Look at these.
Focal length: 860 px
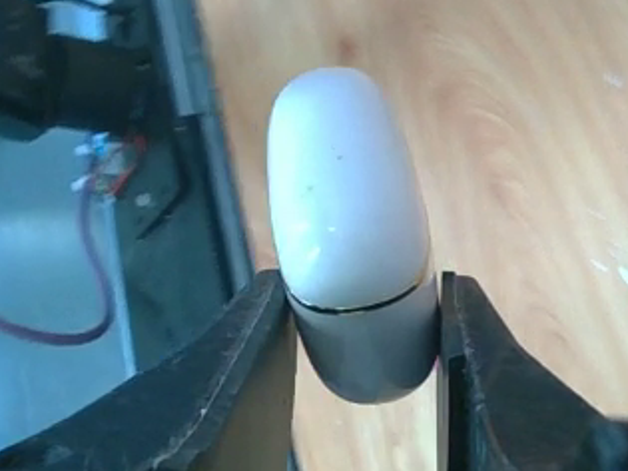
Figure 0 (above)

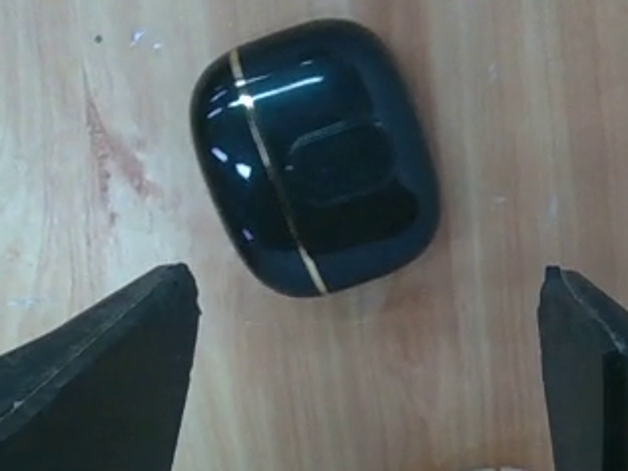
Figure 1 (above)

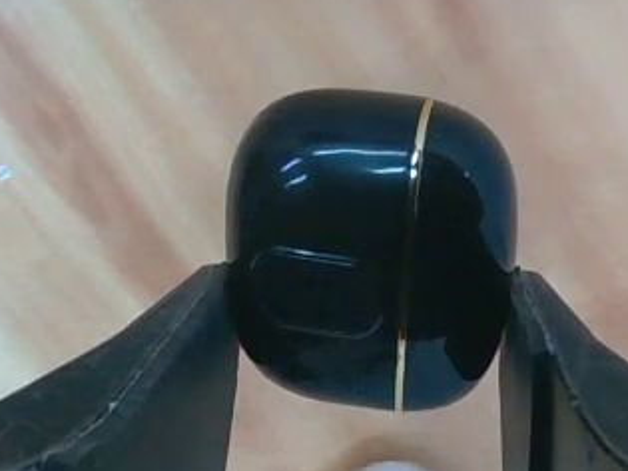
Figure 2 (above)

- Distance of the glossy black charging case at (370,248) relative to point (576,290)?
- ~6 inches
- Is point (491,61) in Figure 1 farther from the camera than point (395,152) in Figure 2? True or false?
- true
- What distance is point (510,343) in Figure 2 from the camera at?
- ~5 inches
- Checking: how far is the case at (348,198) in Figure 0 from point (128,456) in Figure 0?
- ~2 inches
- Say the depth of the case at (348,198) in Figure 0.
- ~5 inches
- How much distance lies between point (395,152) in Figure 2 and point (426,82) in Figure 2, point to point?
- ~4 inches
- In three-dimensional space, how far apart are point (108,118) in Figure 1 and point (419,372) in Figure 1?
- ~4 inches
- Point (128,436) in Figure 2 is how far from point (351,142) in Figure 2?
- ~2 inches
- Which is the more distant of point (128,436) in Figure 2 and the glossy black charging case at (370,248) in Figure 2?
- the glossy black charging case at (370,248) in Figure 2
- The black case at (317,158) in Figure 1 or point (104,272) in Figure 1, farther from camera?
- point (104,272) in Figure 1
